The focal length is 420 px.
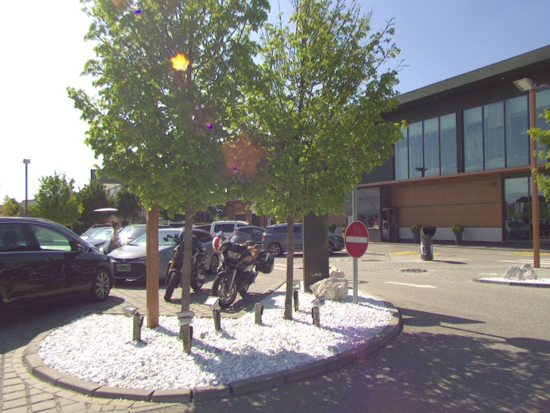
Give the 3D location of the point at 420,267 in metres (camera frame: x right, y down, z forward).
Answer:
(5.03, 2.03, 14.76)

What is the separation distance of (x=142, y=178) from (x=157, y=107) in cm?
76

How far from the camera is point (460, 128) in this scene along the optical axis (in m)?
25.6

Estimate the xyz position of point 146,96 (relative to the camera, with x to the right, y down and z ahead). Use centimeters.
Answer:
(-122, -100, 394)

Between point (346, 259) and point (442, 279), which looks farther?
point (346, 259)

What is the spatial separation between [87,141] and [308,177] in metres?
2.69

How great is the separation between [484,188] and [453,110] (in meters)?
5.09

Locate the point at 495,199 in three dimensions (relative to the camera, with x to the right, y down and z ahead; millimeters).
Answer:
(12263, -364, 23863)

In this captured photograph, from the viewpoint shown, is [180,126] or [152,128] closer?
[180,126]

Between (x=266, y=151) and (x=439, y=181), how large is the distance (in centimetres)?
2412

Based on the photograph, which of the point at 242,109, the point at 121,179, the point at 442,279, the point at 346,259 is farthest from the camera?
the point at 346,259

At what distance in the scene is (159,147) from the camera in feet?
14.1

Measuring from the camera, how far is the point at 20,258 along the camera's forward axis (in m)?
6.03

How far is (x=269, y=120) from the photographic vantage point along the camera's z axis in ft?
16.3

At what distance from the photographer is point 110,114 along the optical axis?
12.8 ft

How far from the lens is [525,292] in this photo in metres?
8.56

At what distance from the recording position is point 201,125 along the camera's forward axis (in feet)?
14.5

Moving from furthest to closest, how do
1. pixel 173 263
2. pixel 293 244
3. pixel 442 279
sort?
pixel 442 279 > pixel 173 263 > pixel 293 244

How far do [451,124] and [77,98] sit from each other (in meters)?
26.4

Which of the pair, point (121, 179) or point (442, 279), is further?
point (442, 279)

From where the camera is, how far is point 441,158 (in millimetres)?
26819

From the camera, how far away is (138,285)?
10.2 metres

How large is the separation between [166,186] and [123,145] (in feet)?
1.85
